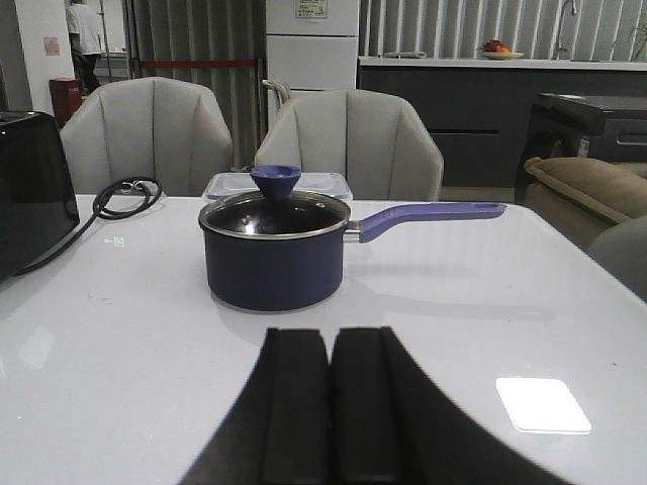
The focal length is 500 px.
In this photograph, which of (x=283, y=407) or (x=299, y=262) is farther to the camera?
(x=299, y=262)

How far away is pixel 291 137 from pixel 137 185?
502mm

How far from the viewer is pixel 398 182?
1.33 meters

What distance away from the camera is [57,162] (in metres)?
0.69

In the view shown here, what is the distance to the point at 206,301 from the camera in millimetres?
561

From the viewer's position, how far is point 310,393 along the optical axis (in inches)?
3.54

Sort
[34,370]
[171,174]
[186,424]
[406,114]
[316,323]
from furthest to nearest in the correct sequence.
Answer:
[171,174], [406,114], [316,323], [34,370], [186,424]

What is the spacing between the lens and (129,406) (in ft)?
1.30

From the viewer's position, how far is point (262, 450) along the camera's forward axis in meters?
0.08

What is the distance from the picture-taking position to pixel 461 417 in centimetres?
8.2

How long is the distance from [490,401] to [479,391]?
0.043 ft

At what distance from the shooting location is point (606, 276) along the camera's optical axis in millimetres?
653

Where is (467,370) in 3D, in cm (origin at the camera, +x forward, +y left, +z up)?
(45.2, -13.3, -12.6)

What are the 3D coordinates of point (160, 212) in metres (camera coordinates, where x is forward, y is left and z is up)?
(0.853, 0.273, 0.031)

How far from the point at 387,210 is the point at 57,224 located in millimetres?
456

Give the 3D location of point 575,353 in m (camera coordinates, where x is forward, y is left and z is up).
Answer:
(0.483, -0.246, -0.118)

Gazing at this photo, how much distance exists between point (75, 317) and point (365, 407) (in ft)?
1.68

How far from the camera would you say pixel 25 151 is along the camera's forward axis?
2.012 ft

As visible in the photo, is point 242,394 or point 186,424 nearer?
point 242,394

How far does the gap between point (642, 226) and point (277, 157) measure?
32.02 inches

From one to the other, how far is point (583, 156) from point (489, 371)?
160.6 centimetres

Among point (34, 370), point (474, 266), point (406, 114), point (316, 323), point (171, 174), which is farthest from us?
point (171, 174)

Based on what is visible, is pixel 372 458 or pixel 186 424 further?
pixel 186 424
